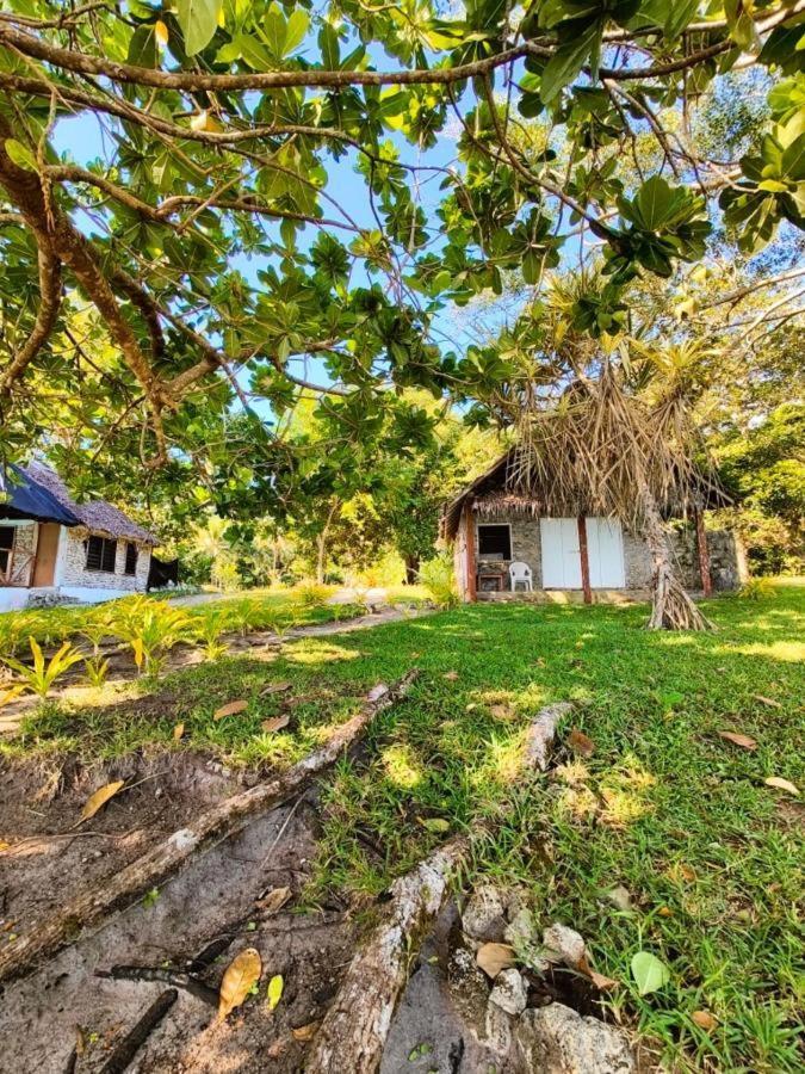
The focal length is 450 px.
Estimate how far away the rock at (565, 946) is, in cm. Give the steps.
Endpoints: (543, 946), (586, 946)
Physical size ≈ 11.6 cm
Size in pixels = 586 - 543 = 43 px
Depth = focal length · physical size / size in pixels = 450 · 11.6 / 43 = 121.4 cm
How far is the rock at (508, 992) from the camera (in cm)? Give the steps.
Endpoints: (513, 968), (513, 1016)
Physical size ≈ 12.2 cm
Size in pixels = 1016 - 968 = 48 px
Depth = focal length · physical size / size in pixels = 450 · 12.2 / 48 = 114.4 cm
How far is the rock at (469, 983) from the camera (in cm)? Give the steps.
Endpoints: (451, 956), (483, 1026)
Physical size ≈ 20.8 cm
Size in pixels = √((483 - 451)² + (1026 - 956)²) = 77 px
Depth = focal length · physical size / size in pixels = 450 · 20.8 / 77 = 121.6 cm
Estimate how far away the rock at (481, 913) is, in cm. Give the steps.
Endpoints: (483, 884), (483, 942)
Physical size ≈ 17.4 cm
Size in pixels = 942 - 884 = 58 px
Depth = focal length · physical size / size in pixels = 450 · 17.4 / 58 = 135.0 cm
